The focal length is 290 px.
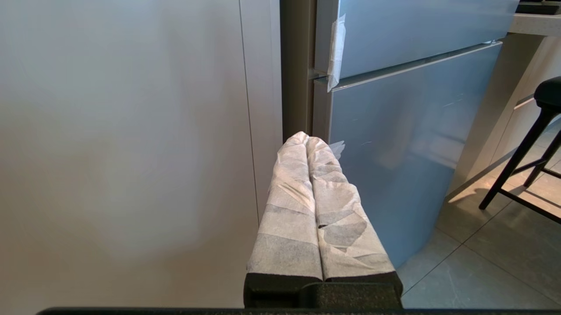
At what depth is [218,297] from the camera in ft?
2.152

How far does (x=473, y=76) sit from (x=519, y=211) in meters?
1.004

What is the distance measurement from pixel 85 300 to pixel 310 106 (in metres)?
0.492

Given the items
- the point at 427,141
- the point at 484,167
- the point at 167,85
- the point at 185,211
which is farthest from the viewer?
the point at 484,167

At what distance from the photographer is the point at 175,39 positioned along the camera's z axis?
36.8 cm

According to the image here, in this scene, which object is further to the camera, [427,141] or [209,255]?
[427,141]

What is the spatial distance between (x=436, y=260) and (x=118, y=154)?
118.3 cm

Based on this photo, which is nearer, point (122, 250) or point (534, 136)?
point (122, 250)

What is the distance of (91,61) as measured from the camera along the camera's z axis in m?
0.326

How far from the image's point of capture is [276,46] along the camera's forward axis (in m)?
0.462

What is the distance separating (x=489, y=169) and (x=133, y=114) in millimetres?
1761

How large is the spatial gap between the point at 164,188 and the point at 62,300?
223mm

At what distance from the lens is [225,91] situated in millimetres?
441

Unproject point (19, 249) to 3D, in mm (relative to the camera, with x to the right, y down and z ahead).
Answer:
(-333, 111, 370)

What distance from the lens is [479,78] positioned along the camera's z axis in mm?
752

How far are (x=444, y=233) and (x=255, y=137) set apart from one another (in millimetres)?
1110

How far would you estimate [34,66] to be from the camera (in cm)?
30.1

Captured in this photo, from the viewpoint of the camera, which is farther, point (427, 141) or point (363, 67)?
point (427, 141)

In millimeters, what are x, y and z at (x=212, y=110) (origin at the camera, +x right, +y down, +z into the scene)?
(-103, -80, 443)

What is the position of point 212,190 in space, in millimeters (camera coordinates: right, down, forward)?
(-118, 49, 510)

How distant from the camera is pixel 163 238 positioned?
49.2 cm

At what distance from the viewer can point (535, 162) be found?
1.351 metres

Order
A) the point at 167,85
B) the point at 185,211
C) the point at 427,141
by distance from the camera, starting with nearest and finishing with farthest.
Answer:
the point at 167,85 → the point at 185,211 → the point at 427,141
